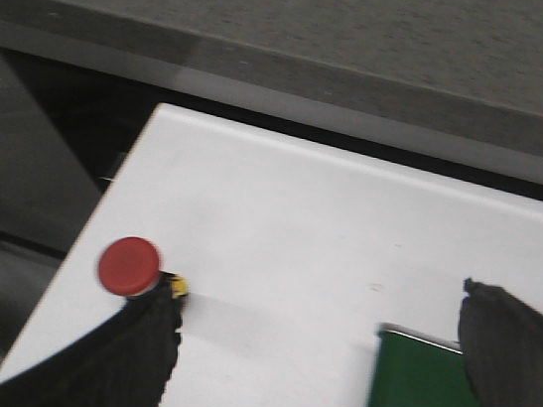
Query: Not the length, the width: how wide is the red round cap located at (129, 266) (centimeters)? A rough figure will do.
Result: 4 cm
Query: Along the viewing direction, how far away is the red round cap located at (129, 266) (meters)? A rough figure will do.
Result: 0.29 m
